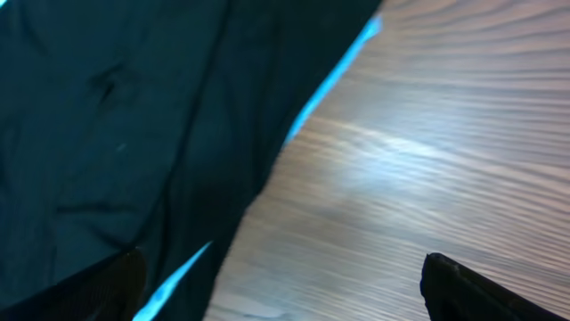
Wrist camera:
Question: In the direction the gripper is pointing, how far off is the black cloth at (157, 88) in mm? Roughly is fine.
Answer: 158 millimeters

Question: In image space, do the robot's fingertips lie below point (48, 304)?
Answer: No

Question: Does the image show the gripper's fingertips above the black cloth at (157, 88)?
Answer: No

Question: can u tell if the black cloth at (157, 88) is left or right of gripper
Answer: Left

